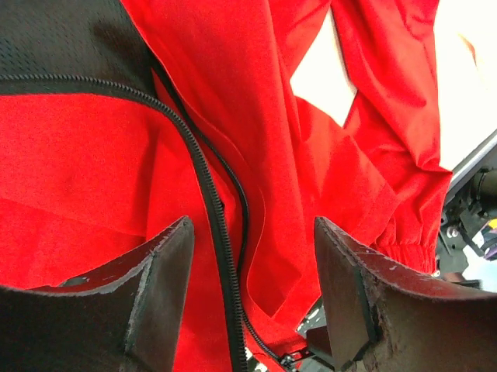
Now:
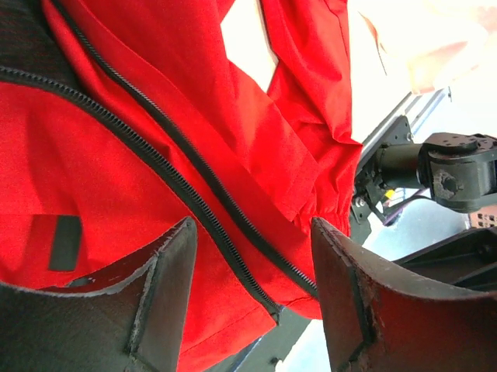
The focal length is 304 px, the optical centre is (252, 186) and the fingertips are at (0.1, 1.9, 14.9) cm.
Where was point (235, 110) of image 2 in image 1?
[306, 146]
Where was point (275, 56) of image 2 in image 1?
[354, 88]
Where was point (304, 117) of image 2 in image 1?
[384, 145]
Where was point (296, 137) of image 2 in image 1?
[372, 167]
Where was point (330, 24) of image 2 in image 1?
[412, 50]
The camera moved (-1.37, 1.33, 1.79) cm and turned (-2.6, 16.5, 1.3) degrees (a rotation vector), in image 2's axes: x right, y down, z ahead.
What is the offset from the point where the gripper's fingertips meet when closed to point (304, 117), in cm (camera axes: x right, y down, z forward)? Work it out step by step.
In image 1: (384, 145)
Lens distortion: small
Without the rotation = (384, 145) rotated by (2.6, -16.5, -1.3) degrees = (289, 133)
Disparity in y = 133 − 117 = 16 px
Pixels from centre = 133 − 186 = -53 px
Depth = (focal length × move down − pixels from centre × move ahead) / disparity = (304 × 1.33 − (-53) × 1.79) / 16 = (404.32 − (-94.87)) / 16 = 499.19 / 16 = 31.2 cm
Right of the camera = (x − centre x) × depth / focal length = (304 − 252) × 31.2 / 304 = 5.3 cm
Down from the camera = (y − centre y) × depth / focal length = (117 − 186) × 31.2 / 304 = -7.1 cm
From the fingertips = (right, down, depth) − fingertips = (5.3, -7.1, 31.2) − (0.1, 1.9, 14.9) = (5.2, -9.0, 16.3) cm
Between the fingers? no
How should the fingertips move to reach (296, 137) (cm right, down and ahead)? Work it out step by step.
In image 1: (372, 167)
Lens distortion: small
Without the rotation = (372, 167) rotated by (2.6, -16.5, -1.3) degrees = (279, 153)
Disparity in x = 279 − 296 = -17 px
Pixels from centre = 279 − 252 = 27 px
Depth = (focal length × move right − pixels from centre × move ahead) / disparity = (304 × (-1.37) − 27 × 1.79) / (-17) = (-416.48 − 48.33) / (-17) = -464.81 / (-17) = 27.3 cm
Right of the camera = (x − centre x) × depth / focal length = (296 − 252) × 27.3 / 304 = 4.0 cm
Down from the camera = (y − centre y) × depth / focal length = (137 − 186) × 27.3 / 304 = -4.4 cm
From the fingertips = (right, down, depth) − fingertips = (4.0, -4.4, 27.3) − (0.1, 1.9, 14.9) = (3.9, -6.3, 12.4) cm
Between the fingers? no
